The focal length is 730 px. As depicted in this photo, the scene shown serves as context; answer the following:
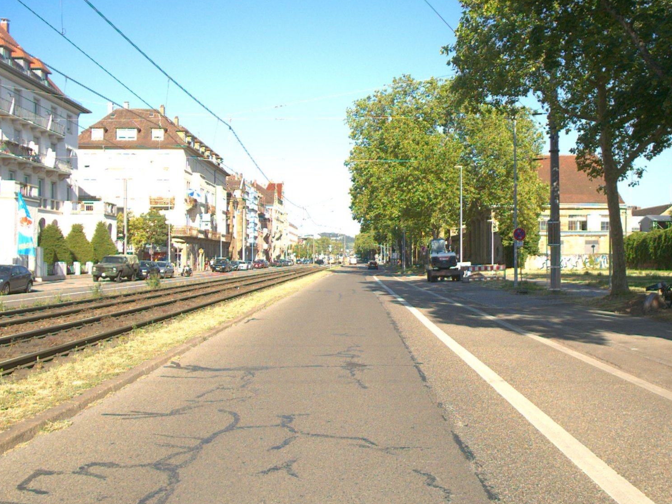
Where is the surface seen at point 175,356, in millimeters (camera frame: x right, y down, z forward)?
(-2425, 1503, 11128)

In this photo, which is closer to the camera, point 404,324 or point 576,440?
point 576,440

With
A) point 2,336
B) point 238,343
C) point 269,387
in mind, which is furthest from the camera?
point 2,336

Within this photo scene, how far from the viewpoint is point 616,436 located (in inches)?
253

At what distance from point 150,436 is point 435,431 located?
8.18 feet

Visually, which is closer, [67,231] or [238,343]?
[238,343]

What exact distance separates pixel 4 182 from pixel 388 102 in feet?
109

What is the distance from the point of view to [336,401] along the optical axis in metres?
7.90

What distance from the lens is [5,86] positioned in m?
60.0

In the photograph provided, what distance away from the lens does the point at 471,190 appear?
63745mm

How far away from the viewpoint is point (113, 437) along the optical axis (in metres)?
6.30

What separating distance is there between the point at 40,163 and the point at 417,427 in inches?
2624

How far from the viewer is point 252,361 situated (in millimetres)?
10882

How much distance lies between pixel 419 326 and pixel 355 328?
1614 millimetres

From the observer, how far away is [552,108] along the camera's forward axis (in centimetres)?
2845

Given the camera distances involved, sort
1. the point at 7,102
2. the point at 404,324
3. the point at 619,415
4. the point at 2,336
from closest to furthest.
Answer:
the point at 619,415 < the point at 2,336 < the point at 404,324 < the point at 7,102

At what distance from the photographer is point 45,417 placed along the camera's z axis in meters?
6.54

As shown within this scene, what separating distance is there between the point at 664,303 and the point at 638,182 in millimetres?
8075

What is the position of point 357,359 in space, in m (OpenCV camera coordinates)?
(0.33, 1.58, 11.27)

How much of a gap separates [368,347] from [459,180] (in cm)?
5049

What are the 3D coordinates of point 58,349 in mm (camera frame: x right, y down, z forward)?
(-4380, 1471, 11717)

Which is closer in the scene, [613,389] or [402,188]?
[613,389]

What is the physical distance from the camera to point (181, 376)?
9.53m
